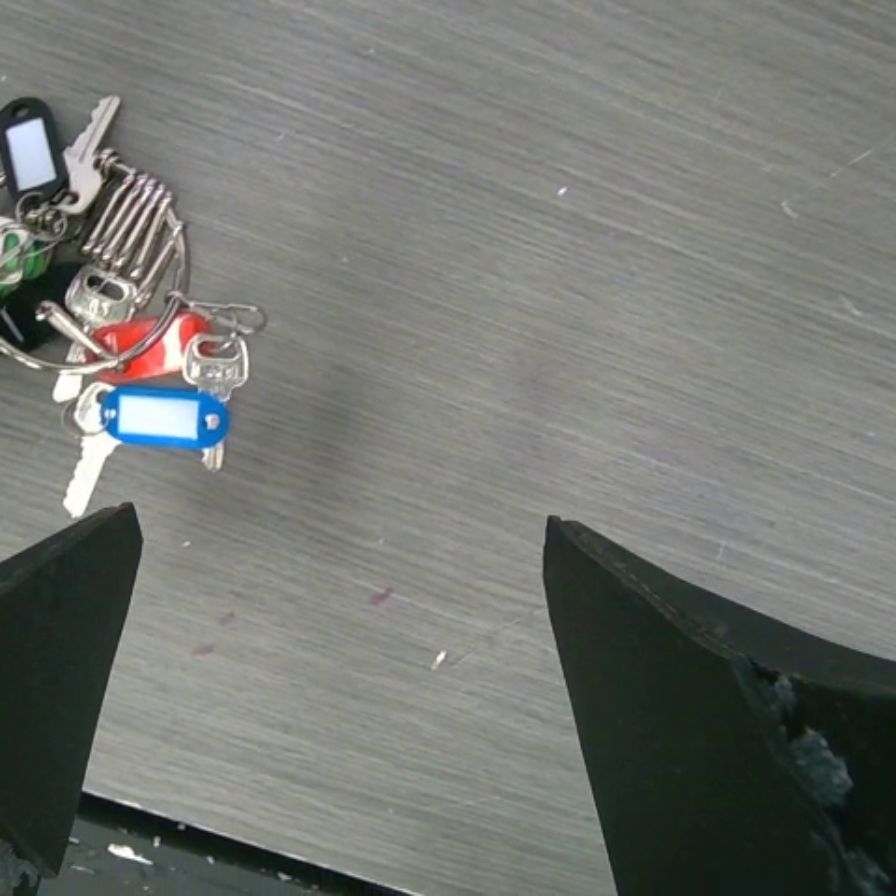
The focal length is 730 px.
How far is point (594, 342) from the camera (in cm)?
29.3
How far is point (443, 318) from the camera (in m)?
0.289
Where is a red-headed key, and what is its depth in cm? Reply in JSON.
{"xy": [163, 359], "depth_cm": 27.8}
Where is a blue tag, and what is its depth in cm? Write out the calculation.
Pixel: (142, 415)
Edge pixels: (104, 412), (228, 422)
Apparent span = sqrt((228 - 104)^2 + (422 - 412)^2) = 124 px
Real span ≈ 4.8 cm
Distance from the camera = focal length * real span / apparent span = 730 * 4.8 / 124 = 28.3 cm
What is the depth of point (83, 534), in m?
0.127
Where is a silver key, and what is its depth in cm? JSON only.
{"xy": [79, 154], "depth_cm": 26.8}
